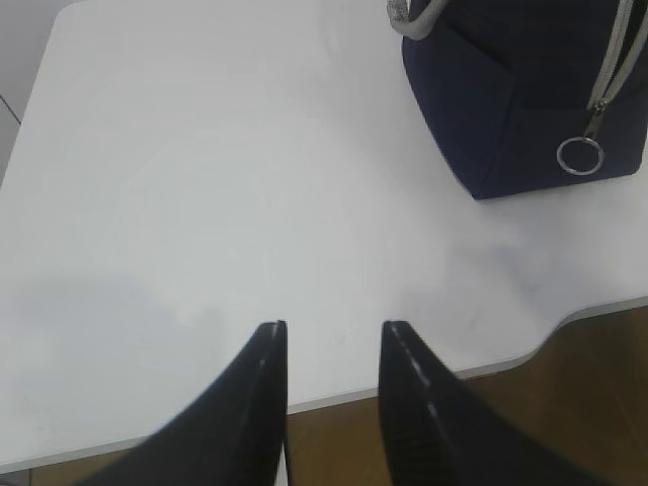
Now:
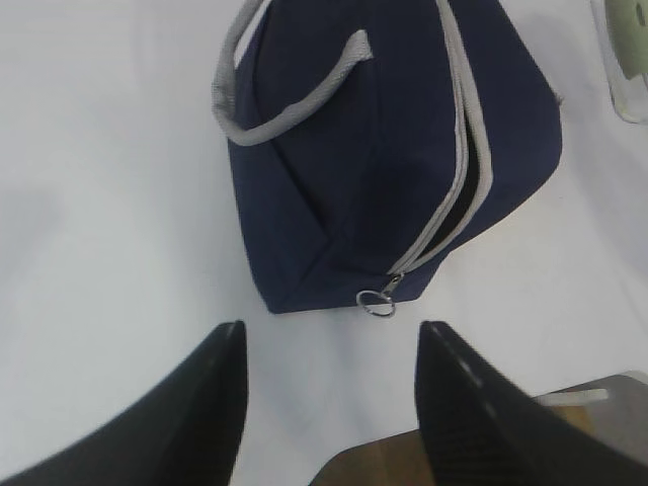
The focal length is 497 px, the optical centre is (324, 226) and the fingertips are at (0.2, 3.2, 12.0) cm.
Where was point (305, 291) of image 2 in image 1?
[505, 157]
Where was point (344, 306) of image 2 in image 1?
[552, 183]
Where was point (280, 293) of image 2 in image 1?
[481, 173]
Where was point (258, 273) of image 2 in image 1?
[455, 163]
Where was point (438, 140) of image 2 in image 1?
out of view
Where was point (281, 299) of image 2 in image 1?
[483, 178]
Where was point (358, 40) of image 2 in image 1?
out of view
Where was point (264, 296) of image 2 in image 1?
[465, 183]
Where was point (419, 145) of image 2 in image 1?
out of view
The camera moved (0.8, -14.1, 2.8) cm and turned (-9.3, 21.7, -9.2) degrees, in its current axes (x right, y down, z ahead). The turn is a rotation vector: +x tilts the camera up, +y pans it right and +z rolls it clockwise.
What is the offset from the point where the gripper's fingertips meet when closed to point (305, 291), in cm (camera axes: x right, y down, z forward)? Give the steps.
Same point in image 1: (505, 157)
Lens distortion: small
Corrected for the turn = (505, 157) rotated by (9.3, -21.7, 9.2) degrees = (327, 93)
Parallax in y = 93 - 291 = -198 px
Pixels from centre = 93 - 226 = -133 px
Depth = (focal length × move down - pixels from centre × move ahead) / parallax = (497 × (-14.1) - (-133) × 2.8) / (-198) = (-7007.7 - (-372.4)) / (-198) = -6635.3 / (-198) = 33.5 cm
Right of the camera = (x - centre x) × depth / focal length = (305 - 324) × 33.5 / 497 = -1.3 cm
Down from the camera = (y - centre y) × depth / focal length = (291 - 226) × 33.5 / 497 = 4.4 cm
From the fingertips = (right, down, depth) - fingertips = (-1.3, 4.4, 33.5) - (0.2, 3.2, 12.0) = (-1.5, 1.2, 21.5) cm
Would closing now pinch that exact spot? no
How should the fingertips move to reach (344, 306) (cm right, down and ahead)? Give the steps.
Same point in image 1: (552, 183)
Lens distortion: small
Corrected for the turn = (552, 183) rotated by (9.3, -21.7, 9.2) degrees = (362, 128)
Parallax in y = 128 - 306 = -178 px
Pixels from centre = 128 - 226 = -98 px
Depth = (focal length × move down - pixels from centre × move ahead) / parallax = (497 × (-14.1) - (-98) × 2.8) / (-178) = (-7007.7 - (-274.4)) / (-178) = -6733.3 / (-178) = 37.8 cm
Right of the camera = (x - centre x) × depth / focal length = (344 - 324) × 37.8 / 497 = 1.5 cm
Down from the camera = (y - centre y) × depth / focal length = (306 - 226) × 37.8 / 497 = 6.1 cm
From the fingertips = (right, down, depth) - fingertips = (1.5, 6.1, 37.8) - (0.2, 3.2, 12.0) = (1.3, 2.9, 25.8) cm
Would closing now pinch that exact spot? no
